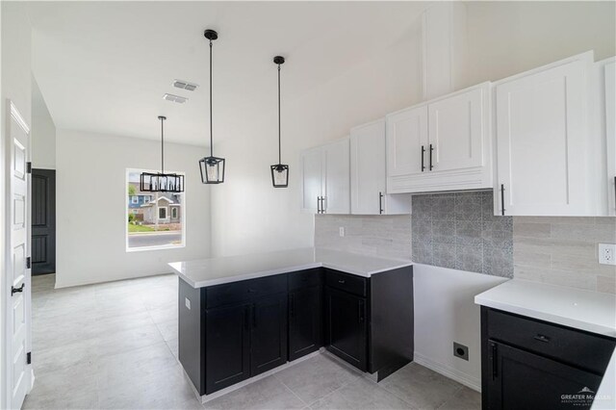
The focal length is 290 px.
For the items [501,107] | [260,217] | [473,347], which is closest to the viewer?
[501,107]

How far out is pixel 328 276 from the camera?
2822mm

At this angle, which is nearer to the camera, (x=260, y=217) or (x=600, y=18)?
(x=600, y=18)

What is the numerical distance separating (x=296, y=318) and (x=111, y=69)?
11.3ft

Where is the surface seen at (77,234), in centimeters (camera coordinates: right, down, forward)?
(-455, 58, 567)

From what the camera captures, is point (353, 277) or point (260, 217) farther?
point (260, 217)

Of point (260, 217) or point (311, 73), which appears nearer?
point (311, 73)

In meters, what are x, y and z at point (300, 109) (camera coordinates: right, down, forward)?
(-0.11, -1.42, 4.26)

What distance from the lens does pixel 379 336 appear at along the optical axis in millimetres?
2482

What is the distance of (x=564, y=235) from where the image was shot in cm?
188

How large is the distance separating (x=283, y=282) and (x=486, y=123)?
6.57 feet

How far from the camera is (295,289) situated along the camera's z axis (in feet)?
8.83

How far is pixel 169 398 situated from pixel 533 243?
2997 mm

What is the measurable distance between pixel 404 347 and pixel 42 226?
26.2ft

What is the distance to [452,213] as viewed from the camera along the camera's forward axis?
248cm

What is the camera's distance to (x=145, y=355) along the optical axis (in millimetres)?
2984

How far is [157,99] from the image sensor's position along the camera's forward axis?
420 cm

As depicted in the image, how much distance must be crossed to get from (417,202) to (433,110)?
90 centimetres

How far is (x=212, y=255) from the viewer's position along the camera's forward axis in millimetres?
7219

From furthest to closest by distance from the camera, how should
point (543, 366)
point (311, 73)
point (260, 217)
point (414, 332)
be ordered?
point (260, 217)
point (311, 73)
point (414, 332)
point (543, 366)

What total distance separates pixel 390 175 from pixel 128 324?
3.80 metres

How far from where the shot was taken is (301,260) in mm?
2947

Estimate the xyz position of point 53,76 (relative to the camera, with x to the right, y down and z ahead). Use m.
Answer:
(-3.08, -1.55, 3.47)
